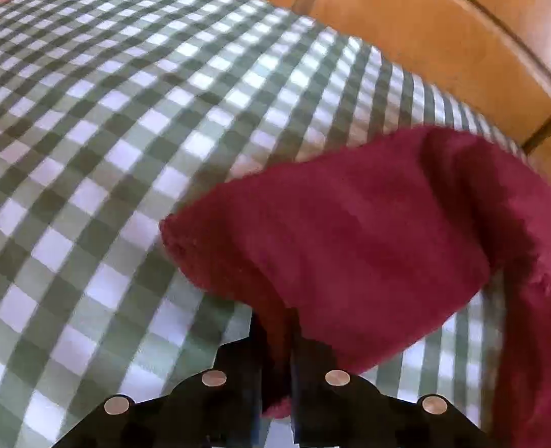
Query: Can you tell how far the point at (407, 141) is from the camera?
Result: It's about 20.9 cm away.
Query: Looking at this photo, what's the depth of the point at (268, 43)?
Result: Roughly 25.4 cm from the viewpoint.
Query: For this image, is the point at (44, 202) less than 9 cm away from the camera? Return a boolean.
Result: false
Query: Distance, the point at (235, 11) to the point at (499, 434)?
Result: My estimate is 42.5 cm.
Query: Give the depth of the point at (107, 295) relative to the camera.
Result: Roughly 11.2 cm.
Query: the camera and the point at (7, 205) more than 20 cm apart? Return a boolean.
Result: false
